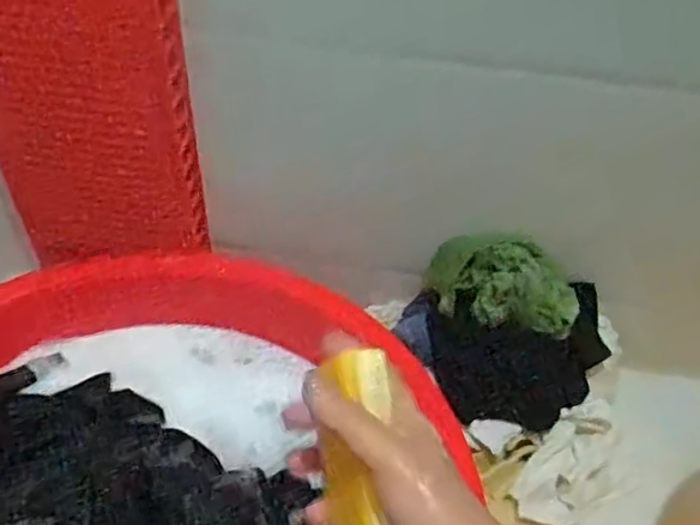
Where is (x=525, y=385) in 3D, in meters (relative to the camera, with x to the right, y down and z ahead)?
(0.190, 0.133, 0.794)

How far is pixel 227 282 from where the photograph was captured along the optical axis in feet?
2.609

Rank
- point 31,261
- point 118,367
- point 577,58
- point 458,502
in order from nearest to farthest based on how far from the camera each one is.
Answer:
point 458,502 < point 577,58 < point 118,367 < point 31,261

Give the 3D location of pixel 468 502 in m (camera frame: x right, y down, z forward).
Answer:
(0.052, 0.105, 0.323)

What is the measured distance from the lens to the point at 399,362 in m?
0.730

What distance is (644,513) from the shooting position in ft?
2.735

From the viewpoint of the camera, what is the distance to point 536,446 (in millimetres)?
800

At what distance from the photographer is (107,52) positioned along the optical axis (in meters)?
0.691

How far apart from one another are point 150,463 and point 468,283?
0.380m

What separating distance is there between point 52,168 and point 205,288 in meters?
0.200

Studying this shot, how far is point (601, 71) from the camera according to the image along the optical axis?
0.738 metres

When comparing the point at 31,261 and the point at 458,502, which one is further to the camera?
the point at 31,261

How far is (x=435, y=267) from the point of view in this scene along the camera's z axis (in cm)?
82.0

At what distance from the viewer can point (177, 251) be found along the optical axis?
0.804 meters

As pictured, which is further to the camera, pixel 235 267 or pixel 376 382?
pixel 235 267

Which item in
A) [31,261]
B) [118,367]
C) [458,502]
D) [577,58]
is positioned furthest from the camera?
[31,261]

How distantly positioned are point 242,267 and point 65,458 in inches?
10.61

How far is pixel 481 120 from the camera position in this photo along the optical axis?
889mm

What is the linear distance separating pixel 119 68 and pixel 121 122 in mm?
58

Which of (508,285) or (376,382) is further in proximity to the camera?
(508,285)

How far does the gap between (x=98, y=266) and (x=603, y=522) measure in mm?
646

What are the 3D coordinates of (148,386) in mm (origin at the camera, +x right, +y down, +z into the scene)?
(-228, 140, 836)

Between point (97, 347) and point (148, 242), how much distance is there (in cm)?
15.3
